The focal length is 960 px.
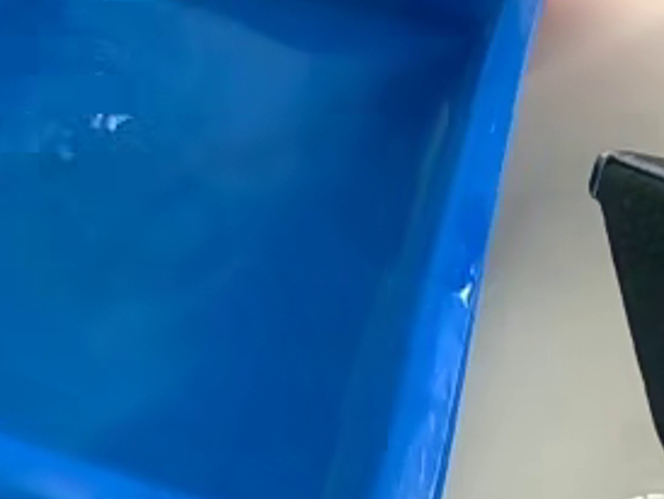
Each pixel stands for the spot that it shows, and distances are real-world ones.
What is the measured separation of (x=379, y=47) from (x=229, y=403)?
0.184m

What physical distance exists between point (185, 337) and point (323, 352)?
0.118 ft

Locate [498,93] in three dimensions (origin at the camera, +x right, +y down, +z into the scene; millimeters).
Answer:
(40, -38, 237)

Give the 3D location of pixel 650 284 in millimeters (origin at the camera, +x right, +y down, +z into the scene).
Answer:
(30, 3, 94)

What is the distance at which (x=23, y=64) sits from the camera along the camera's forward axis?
311mm

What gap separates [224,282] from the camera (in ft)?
0.863

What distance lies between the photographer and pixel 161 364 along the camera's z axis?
0.785 feet

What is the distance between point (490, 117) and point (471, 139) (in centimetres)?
1.0

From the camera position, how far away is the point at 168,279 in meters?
0.261

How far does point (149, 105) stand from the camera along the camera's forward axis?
311 mm

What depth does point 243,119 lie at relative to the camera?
31.6 cm

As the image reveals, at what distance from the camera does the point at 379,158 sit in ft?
1.037

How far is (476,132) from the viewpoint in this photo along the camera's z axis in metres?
0.225

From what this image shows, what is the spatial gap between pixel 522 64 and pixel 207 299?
4.01 inches

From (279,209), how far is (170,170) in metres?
0.036

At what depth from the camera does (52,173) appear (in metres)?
0.281

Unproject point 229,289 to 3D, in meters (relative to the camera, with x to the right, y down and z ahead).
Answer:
(-0.029, 0.011, 0.262)

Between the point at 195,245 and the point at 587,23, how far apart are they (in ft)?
0.792
